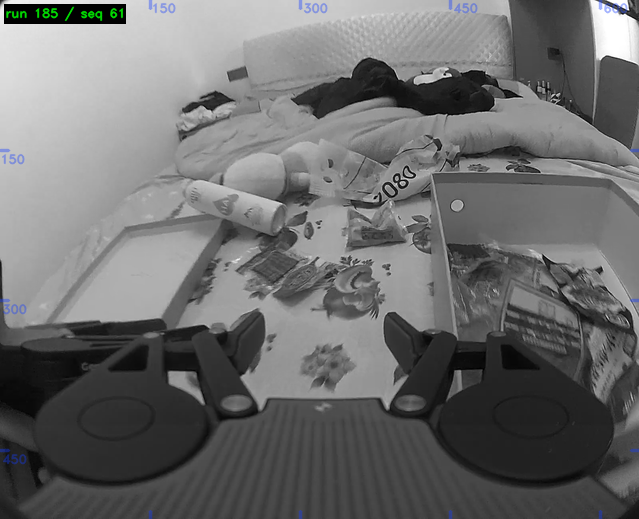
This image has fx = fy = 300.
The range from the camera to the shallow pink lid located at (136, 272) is 496 mm.
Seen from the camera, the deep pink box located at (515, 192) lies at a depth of 333 mm.
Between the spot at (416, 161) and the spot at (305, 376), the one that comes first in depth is the spot at (305, 376).
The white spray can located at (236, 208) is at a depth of 492 mm.
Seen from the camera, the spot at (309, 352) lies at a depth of 307 mm.
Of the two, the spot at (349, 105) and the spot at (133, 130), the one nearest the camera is the spot at (349, 105).
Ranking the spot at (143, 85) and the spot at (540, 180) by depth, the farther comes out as the spot at (143, 85).
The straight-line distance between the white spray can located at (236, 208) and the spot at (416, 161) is 328 mm.
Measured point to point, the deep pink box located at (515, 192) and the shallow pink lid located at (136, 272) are 656 mm apart.
